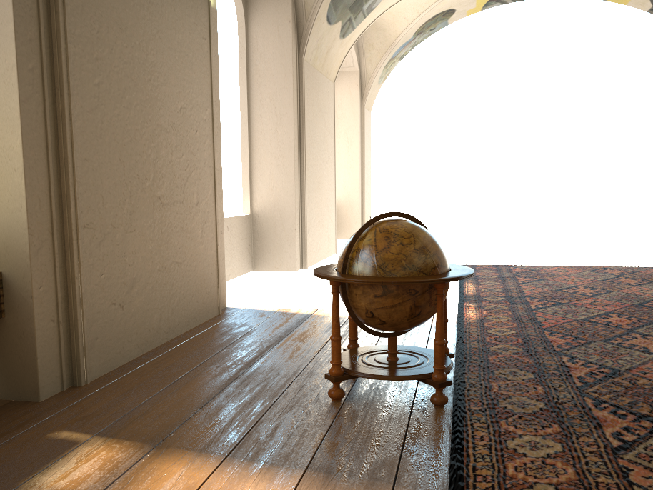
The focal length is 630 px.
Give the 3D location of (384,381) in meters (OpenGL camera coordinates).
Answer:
(0.49, -1.16, -5.34)

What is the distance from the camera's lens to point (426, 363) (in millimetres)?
5010

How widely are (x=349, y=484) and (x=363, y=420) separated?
3.23 ft

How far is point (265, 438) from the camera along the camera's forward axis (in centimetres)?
415

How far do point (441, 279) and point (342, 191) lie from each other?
622 inches

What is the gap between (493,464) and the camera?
12.0 ft

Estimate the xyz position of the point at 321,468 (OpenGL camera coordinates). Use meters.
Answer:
(-0.03, -1.31, -3.69)

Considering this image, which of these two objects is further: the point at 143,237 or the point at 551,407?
the point at 143,237

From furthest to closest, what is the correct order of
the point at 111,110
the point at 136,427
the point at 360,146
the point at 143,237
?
1. the point at 360,146
2. the point at 143,237
3. the point at 111,110
4. the point at 136,427

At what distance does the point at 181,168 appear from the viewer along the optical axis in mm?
7196

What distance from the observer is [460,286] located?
10.2m

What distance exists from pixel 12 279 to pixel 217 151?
406 cm

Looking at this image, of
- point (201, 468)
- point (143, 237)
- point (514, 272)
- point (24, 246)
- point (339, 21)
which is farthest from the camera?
point (339, 21)

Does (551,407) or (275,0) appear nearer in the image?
(551,407)

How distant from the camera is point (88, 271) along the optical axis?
5.40 m

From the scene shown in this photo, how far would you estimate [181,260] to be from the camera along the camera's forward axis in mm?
7213

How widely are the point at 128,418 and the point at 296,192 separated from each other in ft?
27.4

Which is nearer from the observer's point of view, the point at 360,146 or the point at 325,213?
the point at 325,213

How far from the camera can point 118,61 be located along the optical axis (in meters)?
5.90

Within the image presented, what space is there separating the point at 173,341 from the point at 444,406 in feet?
11.0

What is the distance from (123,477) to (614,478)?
275 centimetres

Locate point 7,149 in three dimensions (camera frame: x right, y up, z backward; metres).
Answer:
(-2.40, 0.72, -4.76)

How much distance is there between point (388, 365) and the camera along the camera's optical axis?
5007 mm
